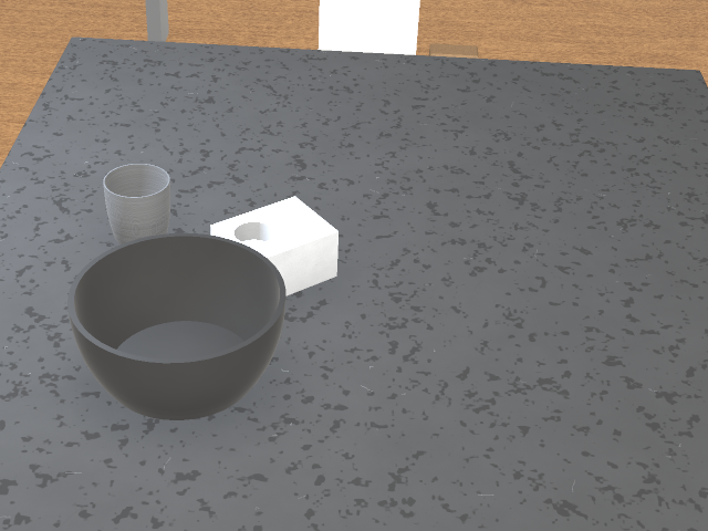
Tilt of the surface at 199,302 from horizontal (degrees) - 65 degrees
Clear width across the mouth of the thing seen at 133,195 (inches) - 2 in
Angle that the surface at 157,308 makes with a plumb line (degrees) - 26 degrees
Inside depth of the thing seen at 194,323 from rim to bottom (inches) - 3 in
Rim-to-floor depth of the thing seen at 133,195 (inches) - 2 in
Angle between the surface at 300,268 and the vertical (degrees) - 0 degrees
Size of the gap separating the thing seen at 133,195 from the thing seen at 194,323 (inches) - 3 in
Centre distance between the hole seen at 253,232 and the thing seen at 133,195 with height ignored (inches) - 5 in
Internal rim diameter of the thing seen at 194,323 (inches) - 6 in
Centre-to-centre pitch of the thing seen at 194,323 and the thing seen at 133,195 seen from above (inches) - 7 in
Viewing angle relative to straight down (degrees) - 55 degrees
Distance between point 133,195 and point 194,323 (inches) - 7 in
